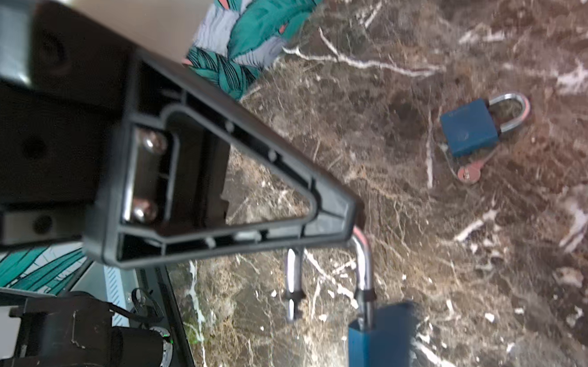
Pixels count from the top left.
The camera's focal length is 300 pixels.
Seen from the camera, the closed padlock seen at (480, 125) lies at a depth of 0.259 metres.
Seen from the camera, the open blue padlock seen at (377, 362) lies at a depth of 0.093 metres.
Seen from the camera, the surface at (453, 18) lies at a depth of 0.351 metres.
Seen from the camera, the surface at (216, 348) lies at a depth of 0.340 metres.
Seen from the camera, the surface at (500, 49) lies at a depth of 0.298 metres.
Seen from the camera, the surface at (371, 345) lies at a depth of 0.092 metres.
